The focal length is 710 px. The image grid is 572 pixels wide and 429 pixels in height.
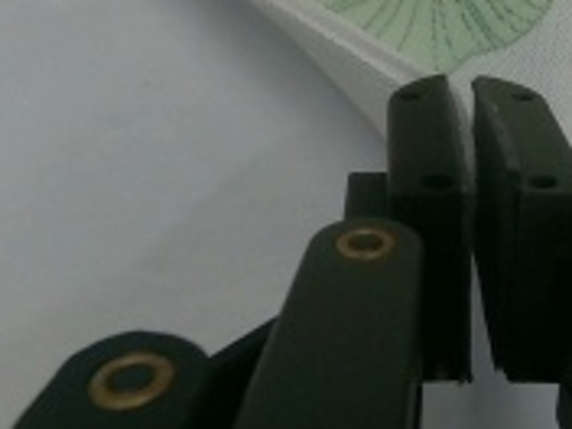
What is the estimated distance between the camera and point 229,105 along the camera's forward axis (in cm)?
12.9

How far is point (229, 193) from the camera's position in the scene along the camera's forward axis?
12.6 cm

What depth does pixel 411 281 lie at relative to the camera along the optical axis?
0.235 feet

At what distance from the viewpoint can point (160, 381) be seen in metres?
0.065

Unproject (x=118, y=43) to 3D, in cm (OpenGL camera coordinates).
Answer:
(-3.0, 3.1, -13.3)

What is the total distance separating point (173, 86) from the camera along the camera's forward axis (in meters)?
0.130

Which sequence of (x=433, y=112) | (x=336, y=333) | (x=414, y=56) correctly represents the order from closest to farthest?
(x=336, y=333) → (x=433, y=112) → (x=414, y=56)

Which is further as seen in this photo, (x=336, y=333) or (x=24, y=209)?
(x=24, y=209)

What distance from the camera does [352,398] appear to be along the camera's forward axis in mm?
59

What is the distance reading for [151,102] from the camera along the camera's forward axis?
0.426 ft

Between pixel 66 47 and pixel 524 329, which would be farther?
pixel 66 47

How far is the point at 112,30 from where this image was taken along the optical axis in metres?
0.133

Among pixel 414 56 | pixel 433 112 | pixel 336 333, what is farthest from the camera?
pixel 414 56

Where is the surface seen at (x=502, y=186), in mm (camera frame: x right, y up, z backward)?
(27, 3, -85)

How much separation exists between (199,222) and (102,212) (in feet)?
0.054

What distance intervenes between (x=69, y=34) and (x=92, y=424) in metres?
0.091

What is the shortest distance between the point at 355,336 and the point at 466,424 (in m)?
0.066

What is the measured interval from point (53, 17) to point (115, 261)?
47mm

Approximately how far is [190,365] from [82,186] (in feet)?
0.226

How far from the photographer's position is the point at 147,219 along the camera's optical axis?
0.126 m

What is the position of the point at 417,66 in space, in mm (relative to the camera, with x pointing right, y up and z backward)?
(24, 27, -124)
